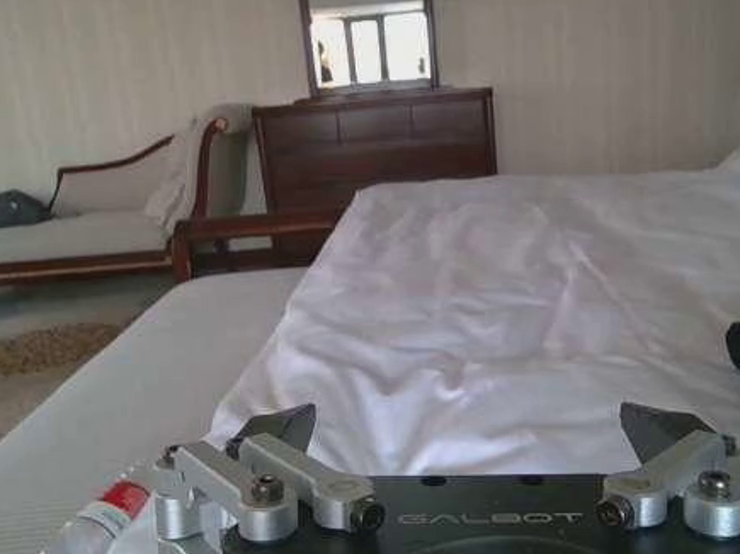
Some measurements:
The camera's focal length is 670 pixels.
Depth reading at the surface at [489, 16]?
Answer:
3.56 m
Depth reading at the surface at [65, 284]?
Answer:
3.79 m
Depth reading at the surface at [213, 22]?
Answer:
3.64 m
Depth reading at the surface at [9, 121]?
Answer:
3.82 m
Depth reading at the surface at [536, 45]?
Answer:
3.58 m
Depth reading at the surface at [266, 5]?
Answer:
3.60 m
